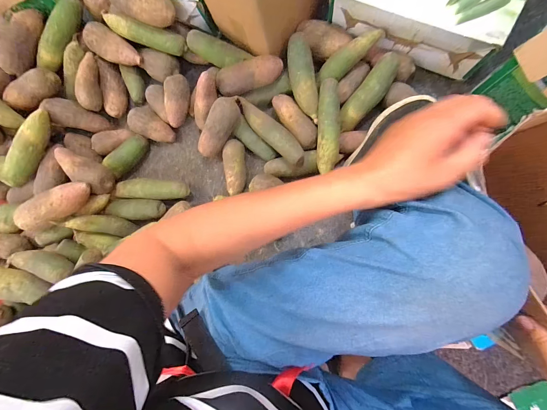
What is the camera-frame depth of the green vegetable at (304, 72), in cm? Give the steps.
Edges: (300, 32), (315, 123)
True size across the view ≈ 21.3 cm
Apparent size = √((315 − 300)² + (123 − 32)²) = 92 px
Focal length ≈ 260 px
Depth = focal length × true size ÷ apparent size = 260 × 21.3 ÷ 92 = 60.2 cm
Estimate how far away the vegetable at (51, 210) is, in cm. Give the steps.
Edges: (16, 226), (88, 184)
True size across the view ≈ 19.8 cm
Apparent size = √((88 − 16)² + (226 − 184)²) = 83 px
Depth = focal length × true size ÷ apparent size = 260 × 19.8 ÷ 83 = 62.0 cm
